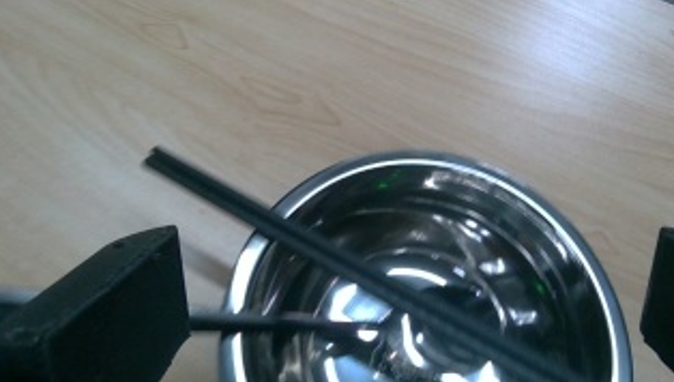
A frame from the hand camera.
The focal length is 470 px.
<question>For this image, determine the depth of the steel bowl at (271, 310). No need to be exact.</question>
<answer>I'd say 16 centimetres.</answer>
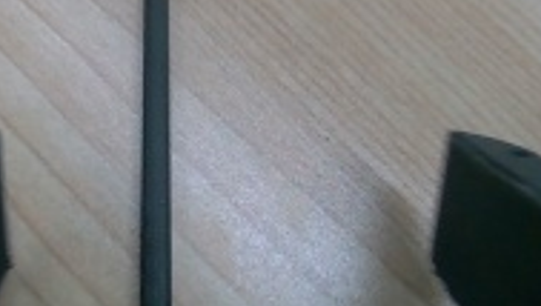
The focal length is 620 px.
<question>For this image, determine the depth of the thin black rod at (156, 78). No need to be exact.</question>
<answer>I'd say 12 centimetres.</answer>
